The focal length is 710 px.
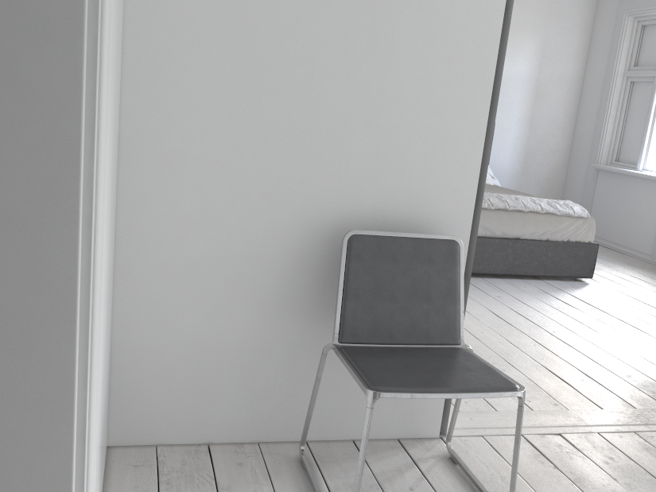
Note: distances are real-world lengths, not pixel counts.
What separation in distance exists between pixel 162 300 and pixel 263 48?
33.6 inches

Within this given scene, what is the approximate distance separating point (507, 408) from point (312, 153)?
1.46m

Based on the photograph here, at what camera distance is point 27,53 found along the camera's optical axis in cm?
109

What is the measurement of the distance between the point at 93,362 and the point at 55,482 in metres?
0.22

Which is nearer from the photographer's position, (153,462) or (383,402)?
(153,462)

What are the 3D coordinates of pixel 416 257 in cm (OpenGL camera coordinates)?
(29, -4, -231)

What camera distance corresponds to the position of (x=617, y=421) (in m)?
2.94

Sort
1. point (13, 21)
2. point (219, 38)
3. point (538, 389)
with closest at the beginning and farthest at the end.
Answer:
point (13, 21) → point (219, 38) → point (538, 389)

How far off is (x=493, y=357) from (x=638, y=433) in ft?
2.86

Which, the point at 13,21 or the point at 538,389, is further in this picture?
the point at 538,389

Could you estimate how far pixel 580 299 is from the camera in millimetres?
4997

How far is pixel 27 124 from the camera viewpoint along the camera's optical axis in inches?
43.7

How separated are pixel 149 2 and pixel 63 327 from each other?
47.8 inches

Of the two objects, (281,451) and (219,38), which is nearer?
(219,38)

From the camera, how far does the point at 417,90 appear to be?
2.32 m

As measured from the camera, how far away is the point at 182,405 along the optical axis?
2.37 meters

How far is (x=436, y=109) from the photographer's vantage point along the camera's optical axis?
7.71 feet

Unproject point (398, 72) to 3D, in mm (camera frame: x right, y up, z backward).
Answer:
(229, 560, -2290)

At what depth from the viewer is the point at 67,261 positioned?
3.84ft

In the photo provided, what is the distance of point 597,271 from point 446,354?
4.28 m

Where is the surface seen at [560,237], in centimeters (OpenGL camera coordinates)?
(179, 7, -542)

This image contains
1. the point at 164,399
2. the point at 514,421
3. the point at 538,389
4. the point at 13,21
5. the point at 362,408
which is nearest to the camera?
the point at 13,21

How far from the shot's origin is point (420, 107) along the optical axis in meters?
2.33
